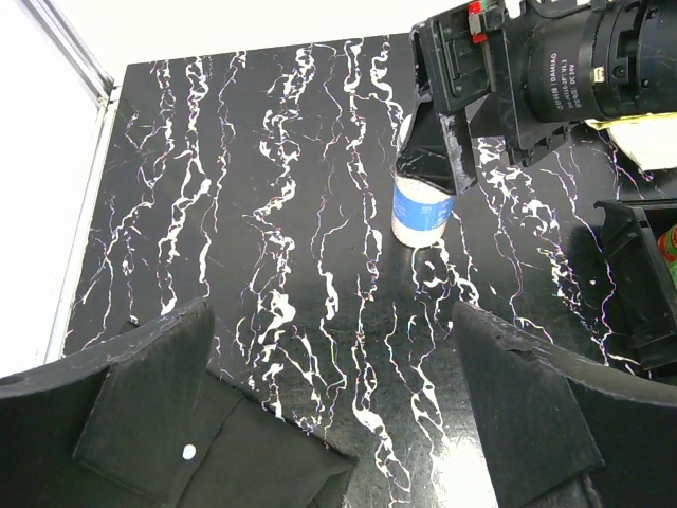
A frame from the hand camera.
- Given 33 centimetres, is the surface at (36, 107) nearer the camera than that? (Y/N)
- N
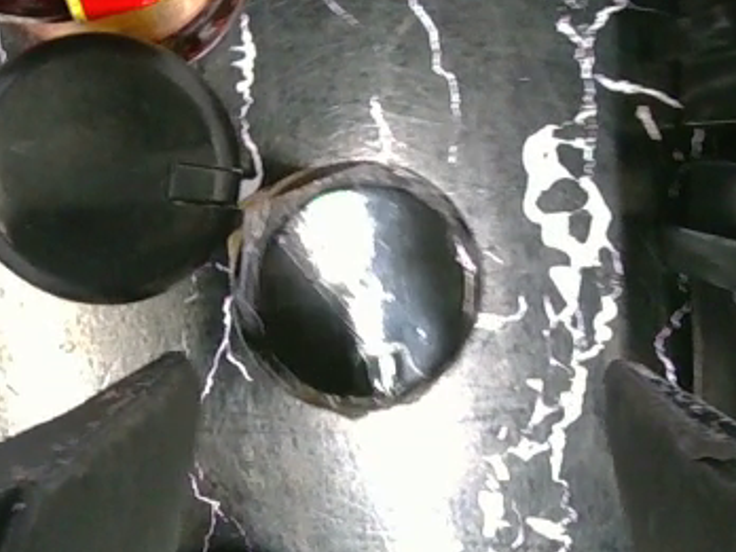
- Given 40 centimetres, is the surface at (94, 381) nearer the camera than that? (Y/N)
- Y
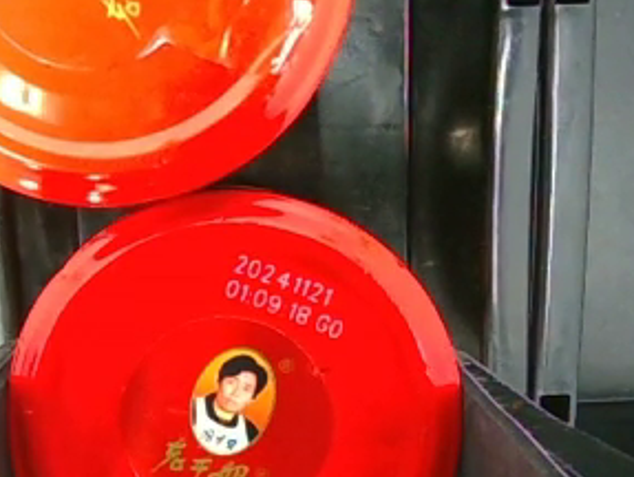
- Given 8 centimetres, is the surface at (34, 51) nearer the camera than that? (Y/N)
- N
